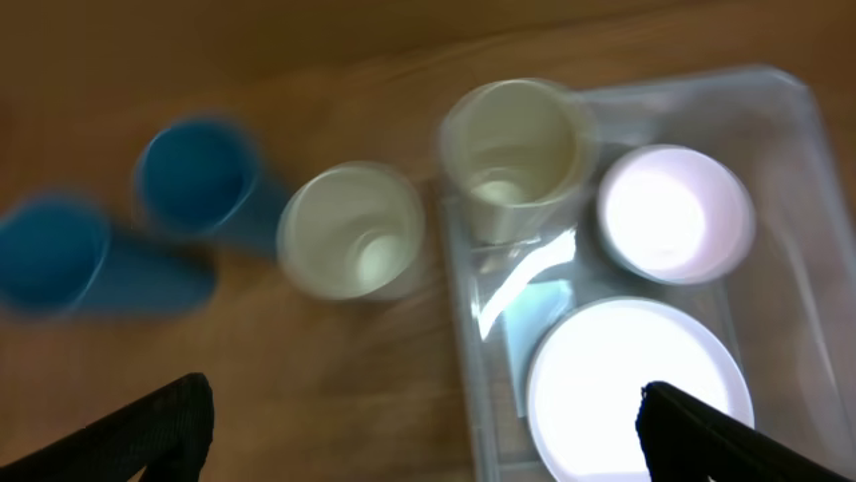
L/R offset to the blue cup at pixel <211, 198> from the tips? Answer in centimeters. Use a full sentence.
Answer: For the fingers to line up with the blue cup at pixel <211, 198>, the hand should shift 20.1 cm to the left.
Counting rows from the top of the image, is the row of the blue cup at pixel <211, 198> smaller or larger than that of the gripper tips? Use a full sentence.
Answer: The row number is smaller for the blue cup at pixel <211, 198>.
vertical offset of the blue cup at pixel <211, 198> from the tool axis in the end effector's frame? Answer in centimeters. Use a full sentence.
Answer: The gripper's vertical error to the blue cup at pixel <211, 198>, expressed in its own frame, is 6.7 cm down.
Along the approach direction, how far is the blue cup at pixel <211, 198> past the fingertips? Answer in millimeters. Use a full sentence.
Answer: Projected onto the approach axis, the distance from the fingertips to the blue cup at pixel <211, 198> comes to 305 mm.
